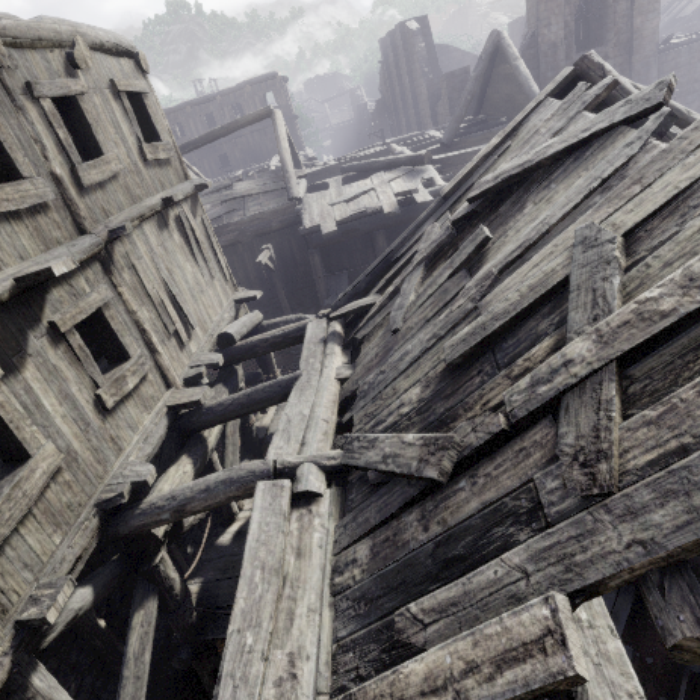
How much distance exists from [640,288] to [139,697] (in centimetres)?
689

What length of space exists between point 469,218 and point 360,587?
514 cm

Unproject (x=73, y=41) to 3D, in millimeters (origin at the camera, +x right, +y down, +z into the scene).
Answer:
(-4463, -4945, 7695)

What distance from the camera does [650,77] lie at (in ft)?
88.5

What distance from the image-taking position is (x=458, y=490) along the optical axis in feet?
11.7

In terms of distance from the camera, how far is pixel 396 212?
49.8 ft

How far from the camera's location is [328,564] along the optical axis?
4.30m

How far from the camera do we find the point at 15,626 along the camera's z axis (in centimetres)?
433

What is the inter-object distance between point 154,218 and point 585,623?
29.0 ft

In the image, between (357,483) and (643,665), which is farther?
(643,665)

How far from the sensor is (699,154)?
3.82 meters

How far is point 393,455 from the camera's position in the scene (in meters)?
4.35

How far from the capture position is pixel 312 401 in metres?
6.70

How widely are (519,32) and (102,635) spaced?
6793 cm

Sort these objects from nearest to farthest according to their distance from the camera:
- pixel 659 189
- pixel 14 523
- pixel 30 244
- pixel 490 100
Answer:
pixel 659 189, pixel 14 523, pixel 30 244, pixel 490 100

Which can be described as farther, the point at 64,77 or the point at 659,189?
the point at 64,77

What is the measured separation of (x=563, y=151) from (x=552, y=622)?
5.02m

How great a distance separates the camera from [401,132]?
44.8 metres

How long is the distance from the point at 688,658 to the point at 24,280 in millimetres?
6399

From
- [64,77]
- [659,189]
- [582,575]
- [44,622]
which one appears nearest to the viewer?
[582,575]

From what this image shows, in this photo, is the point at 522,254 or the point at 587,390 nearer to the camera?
the point at 587,390

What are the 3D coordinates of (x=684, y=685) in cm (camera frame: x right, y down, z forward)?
(472, 478, 701)

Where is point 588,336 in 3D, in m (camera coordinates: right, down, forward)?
(1.58, -0.08, 3.35)
